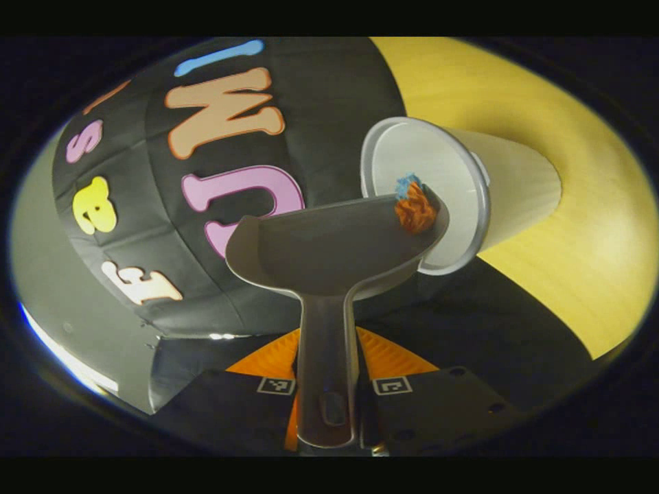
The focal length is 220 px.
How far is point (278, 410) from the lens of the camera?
0.157 ft

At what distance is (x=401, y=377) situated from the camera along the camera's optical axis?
6.4cm

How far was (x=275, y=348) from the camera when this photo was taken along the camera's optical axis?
0.103 m

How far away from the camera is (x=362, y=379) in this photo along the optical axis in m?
0.074

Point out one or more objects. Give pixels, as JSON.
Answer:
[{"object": "bin", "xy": [513, 189]}, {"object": "smaller blue wad", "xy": [406, 184]}, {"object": "orange paper wad", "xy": [415, 213]}]

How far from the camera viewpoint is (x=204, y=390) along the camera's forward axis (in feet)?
0.168

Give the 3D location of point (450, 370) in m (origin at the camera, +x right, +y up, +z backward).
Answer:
(0.048, -0.055, -0.064)

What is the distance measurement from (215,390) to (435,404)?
0.244 ft

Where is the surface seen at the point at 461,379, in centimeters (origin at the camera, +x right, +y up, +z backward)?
(5.0, -5.6, -5.7)

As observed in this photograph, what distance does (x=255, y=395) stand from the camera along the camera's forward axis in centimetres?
5.4

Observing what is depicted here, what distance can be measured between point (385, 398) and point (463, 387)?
0.097 ft

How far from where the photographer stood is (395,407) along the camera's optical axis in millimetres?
48

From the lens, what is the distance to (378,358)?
0.292ft
